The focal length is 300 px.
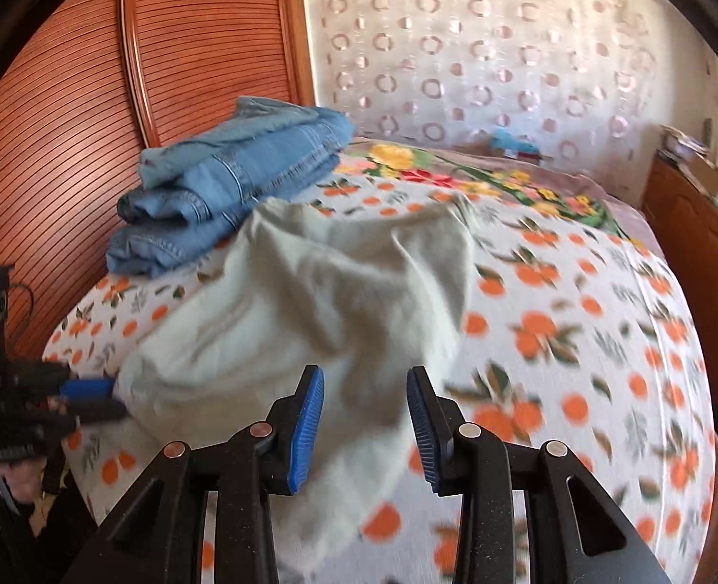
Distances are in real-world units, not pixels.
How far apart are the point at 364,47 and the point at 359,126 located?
62.3cm

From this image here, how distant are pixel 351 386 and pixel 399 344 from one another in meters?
0.032

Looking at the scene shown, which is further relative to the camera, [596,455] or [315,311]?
[315,311]

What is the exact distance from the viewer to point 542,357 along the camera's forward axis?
0.494ft

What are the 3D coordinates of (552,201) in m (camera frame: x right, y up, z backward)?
(0.672, 0.322, -0.845)

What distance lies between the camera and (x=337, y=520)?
9.4 cm

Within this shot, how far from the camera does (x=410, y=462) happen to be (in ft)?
0.387

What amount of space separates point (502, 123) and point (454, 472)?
2030 millimetres

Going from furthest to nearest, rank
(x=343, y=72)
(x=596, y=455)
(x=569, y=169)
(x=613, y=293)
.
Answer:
1. (x=343, y=72)
2. (x=569, y=169)
3. (x=613, y=293)
4. (x=596, y=455)

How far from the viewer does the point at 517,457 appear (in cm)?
6.3

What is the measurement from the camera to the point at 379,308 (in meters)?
0.164

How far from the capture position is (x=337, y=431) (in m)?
0.125

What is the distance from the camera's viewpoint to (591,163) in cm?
132.7

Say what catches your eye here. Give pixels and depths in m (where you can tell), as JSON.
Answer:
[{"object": "ribbed wooden headboard", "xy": [55, 140]}, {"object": "pants", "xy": [310, 309], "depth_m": 0.182}, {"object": "flowered blanket", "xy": [488, 178], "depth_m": 0.974}]

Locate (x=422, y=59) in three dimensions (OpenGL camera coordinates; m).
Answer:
(0.397, 1.487, -1.441)

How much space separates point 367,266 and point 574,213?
3.196ft

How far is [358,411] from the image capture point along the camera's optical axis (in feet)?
0.434

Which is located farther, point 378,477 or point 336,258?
point 336,258
